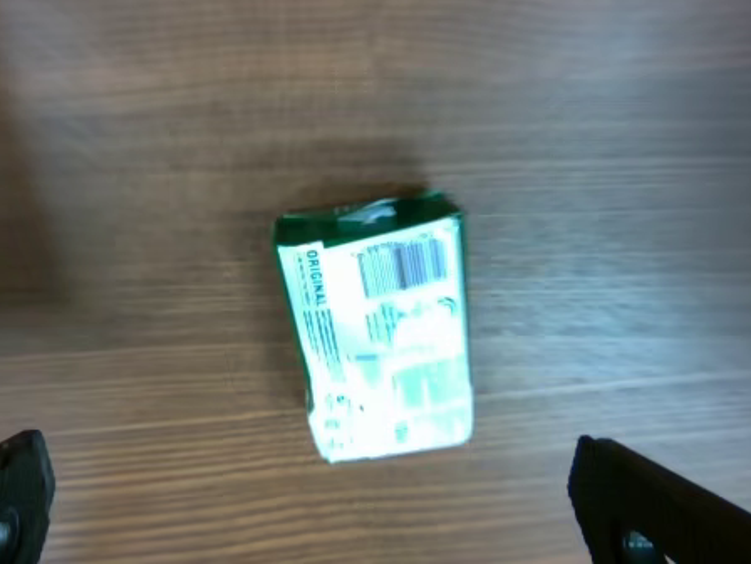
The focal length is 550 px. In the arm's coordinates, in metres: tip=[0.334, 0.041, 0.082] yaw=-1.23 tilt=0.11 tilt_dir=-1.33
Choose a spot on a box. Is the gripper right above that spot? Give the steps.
Box: at (369, 255)
Spot straight below the gripper: (300, 284)
Offset right in the picture ≈ 0.019 m
Offset up in the picture ≈ 0.009 m
Picture right, in the arm's axes = (cos(yaw), sin(yaw)) = (cos(-1.23), sin(-1.23)) = (0.334, -0.942)
Picture up, in the arm's axes = (-sin(yaw), cos(yaw)) = (0.942, 0.334)
Move = offset right × picture right + offset up × picture up = 0.019 × (0.334, -0.942) + 0.009 × (0.942, 0.334) = (0.015, -0.015) m
Target = tip + move = (0.334, 0.041) + (0.015, -0.015) = (0.349, 0.026) m
Length of the move = √(0.015² + (-0.015)²) = 0.021 m
Lined up (within 0.02 m)? 0.021 ≥ 0.02, so no
